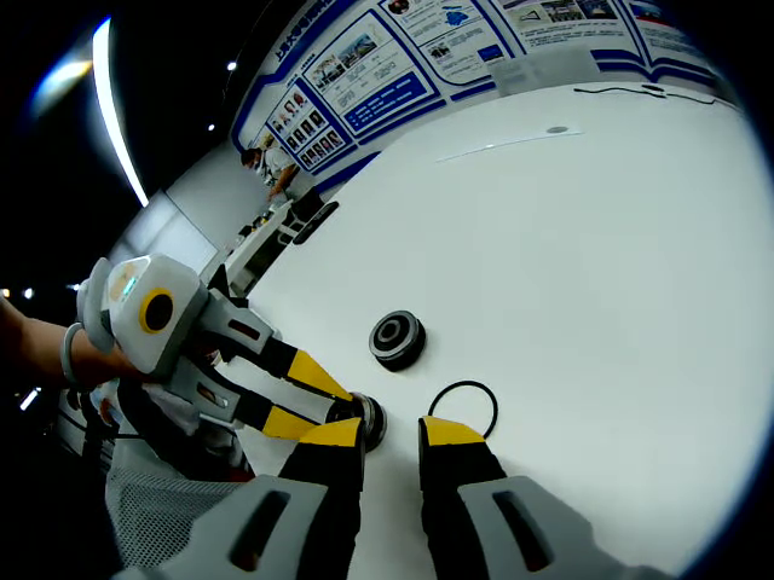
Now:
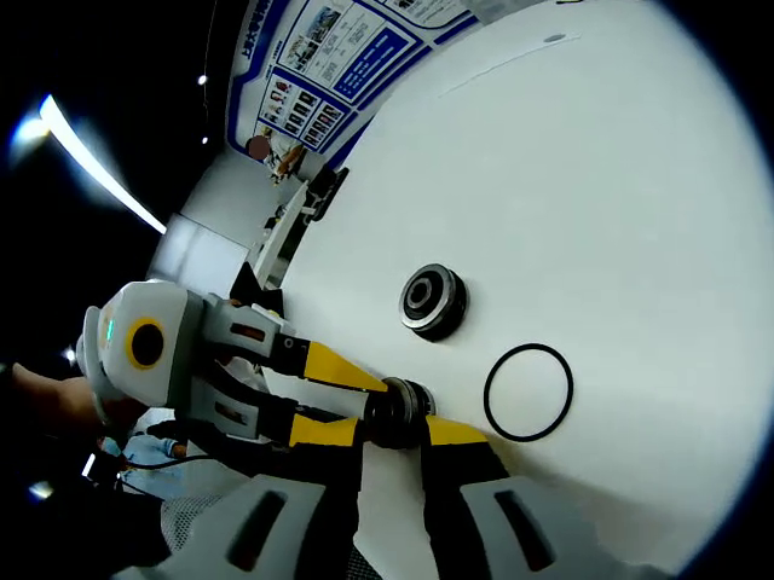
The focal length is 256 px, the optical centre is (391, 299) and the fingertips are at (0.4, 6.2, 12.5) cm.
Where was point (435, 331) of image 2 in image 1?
[396, 362]
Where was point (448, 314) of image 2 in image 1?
[408, 351]
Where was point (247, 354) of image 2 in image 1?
[238, 347]
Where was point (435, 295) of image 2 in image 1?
[402, 335]
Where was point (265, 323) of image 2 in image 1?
[261, 325]
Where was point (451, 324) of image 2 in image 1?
[409, 359]
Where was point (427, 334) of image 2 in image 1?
[388, 363]
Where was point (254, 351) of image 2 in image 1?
[246, 346]
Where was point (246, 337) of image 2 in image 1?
[241, 333]
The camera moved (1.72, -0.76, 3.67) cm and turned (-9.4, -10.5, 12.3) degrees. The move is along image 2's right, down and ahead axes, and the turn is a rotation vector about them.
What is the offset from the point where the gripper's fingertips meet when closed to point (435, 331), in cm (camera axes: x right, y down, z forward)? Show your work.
In image 1: (396, 362)
Lens distortion: too large to triangulate
Depth ≈ 14.2 cm
Right of the camera = (x - centre x) · depth / focal length = (435 - 391) · 14.2 / 256 = 2.4 cm
Down from the camera = (y - centre y) · depth / focal length = (331 - 299) · 14.2 / 256 = 1.8 cm
From the fingertips = (right, down, depth) - fingertips = (2.4, 1.8, 14.2) - (0.4, 6.2, 12.5) = (2.0, -4.4, 1.7) cm
Between the fingers? no
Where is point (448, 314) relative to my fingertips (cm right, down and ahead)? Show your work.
In image 1: (408, 351)
Lens distortion: small
Without the rotation = (408, 351) rotated by (9.4, 10.5, -12.3) degrees = (462, 300)
Parallax in x = 462 - 448 = 14 px
Pixels from centre = 462 - 391 = 71 px
Depth = (focal length · move right - pixels from centre · move ahead) / parallax = (256 · 1.72 - 71 · 3.67) / 14 = (440.32 - 260.57) / 14 = 179.75 / 14 = 12.8 cm
Right of the camera = (x - centre x) · depth / focal length = (448 - 391) · 12.8 / 256 = 2.9 cm
Down from the camera = (y - centre y) · depth / focal length = (314 - 299) · 12.8 / 256 = 0.8 cm
From the fingertips = (right, down, depth) - fingertips = (2.9, 0.8, 12.8) - (0.4, 6.2, 12.5) = (2.5, -5.4, 0.3) cm
Between the fingers? no
